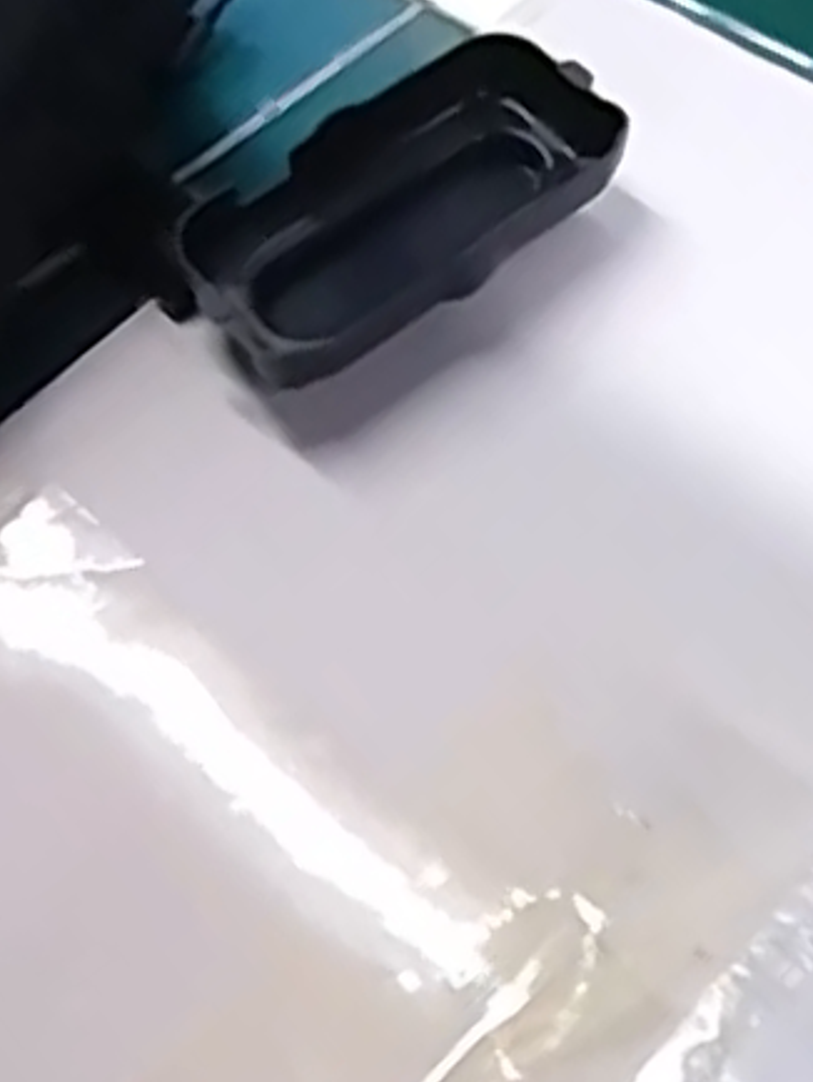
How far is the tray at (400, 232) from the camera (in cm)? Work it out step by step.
Opposite edges: (216, 327), (589, 78)
Actual size ≈ 11.0 cm
Size in pixels = √((589 - 216)² + (327 - 78)²) = 448 px
Focal length ≈ 1470 px
Depth = focal length × actual size / size in pixels = 1470 × 11.0 / 448 = 36.1 cm
